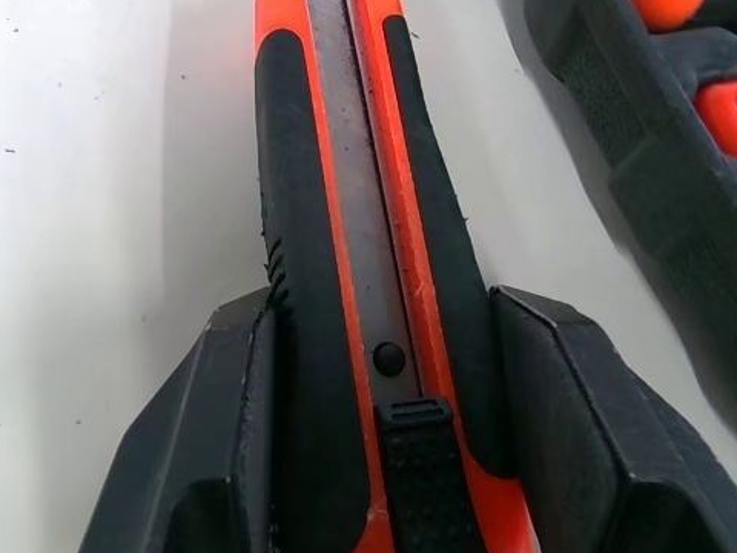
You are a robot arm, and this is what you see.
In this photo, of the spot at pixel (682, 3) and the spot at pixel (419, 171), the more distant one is the spot at pixel (682, 3).
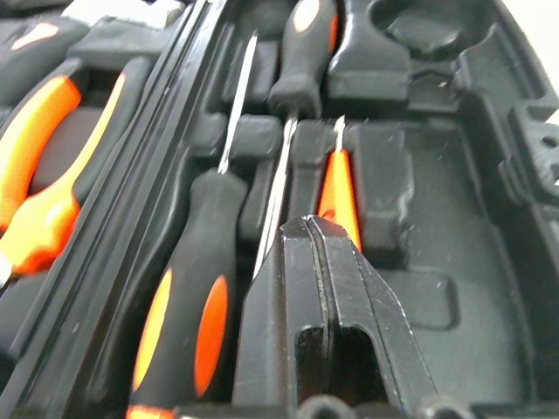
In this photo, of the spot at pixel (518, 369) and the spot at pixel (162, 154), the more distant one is the spot at pixel (162, 154).
